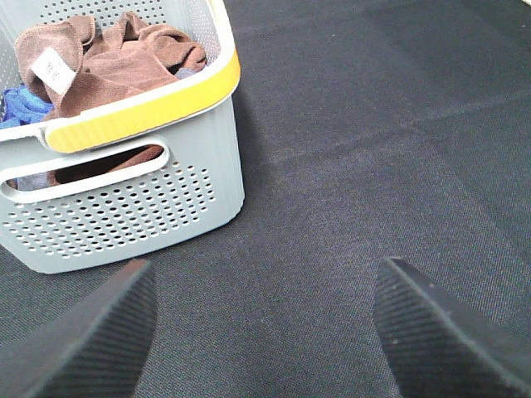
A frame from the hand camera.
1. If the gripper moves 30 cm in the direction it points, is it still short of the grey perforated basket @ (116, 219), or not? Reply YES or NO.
NO.
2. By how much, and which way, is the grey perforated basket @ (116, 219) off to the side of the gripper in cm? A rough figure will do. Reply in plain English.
Approximately 12 cm left.
